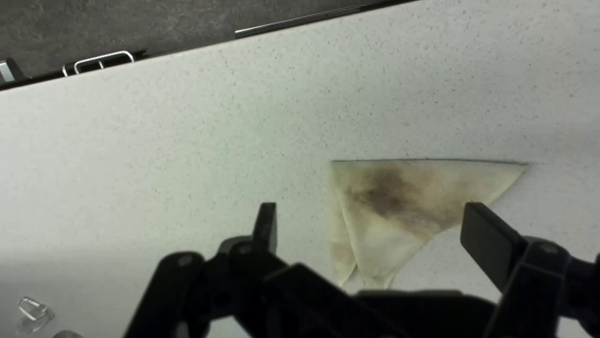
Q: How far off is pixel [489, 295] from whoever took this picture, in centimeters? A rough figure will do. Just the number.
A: 45
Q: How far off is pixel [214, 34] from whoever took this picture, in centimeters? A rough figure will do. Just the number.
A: 126
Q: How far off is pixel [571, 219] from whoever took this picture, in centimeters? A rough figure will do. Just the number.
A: 39
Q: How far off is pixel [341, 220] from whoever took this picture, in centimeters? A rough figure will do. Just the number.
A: 43
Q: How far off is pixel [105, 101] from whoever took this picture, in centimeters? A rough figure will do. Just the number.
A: 42
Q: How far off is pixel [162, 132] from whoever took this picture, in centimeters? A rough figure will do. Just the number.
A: 43
